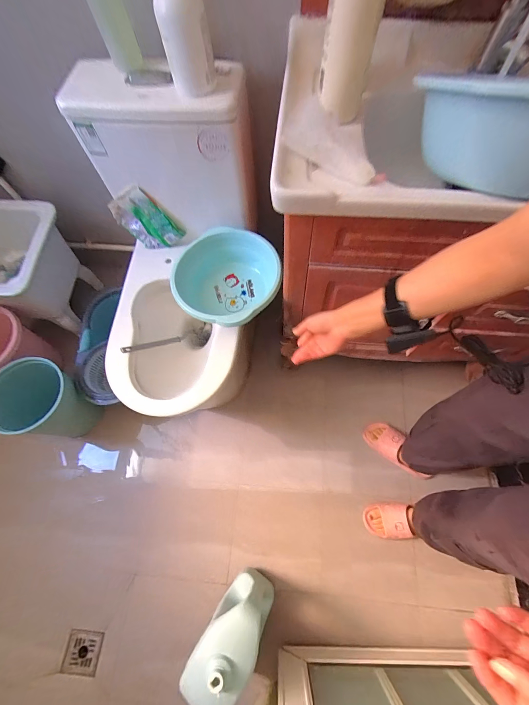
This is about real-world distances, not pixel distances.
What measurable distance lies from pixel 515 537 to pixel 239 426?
827 millimetres

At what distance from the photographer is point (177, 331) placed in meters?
0.987

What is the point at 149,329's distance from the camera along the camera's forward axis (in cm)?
93.9

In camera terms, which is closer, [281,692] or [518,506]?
[518,506]

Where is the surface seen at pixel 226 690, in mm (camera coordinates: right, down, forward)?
(-76, 700, 570)

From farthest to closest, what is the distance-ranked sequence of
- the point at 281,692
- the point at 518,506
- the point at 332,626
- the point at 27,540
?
1. the point at 27,540
2. the point at 332,626
3. the point at 281,692
4. the point at 518,506

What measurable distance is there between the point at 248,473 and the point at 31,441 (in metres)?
0.856

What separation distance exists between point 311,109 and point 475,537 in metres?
0.856

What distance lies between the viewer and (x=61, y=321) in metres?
1.201

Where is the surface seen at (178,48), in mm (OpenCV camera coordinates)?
(-163, -583, 603)

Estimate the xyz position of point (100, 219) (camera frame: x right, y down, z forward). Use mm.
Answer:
(-652, -527, 1230)

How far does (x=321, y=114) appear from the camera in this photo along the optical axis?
1.736 ft

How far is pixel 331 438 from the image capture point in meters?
1.084

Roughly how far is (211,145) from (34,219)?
841mm

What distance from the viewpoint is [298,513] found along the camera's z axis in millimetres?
986

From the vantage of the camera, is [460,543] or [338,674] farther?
[338,674]

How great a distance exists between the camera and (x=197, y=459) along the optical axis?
3.564 ft

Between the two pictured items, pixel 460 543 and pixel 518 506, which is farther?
pixel 460 543

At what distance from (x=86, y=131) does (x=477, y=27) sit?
84.2 cm

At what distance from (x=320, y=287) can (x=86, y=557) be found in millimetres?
1162

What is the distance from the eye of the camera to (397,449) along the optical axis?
98.4cm

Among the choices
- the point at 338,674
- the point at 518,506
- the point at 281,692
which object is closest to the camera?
the point at 518,506

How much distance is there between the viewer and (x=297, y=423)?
1.111m
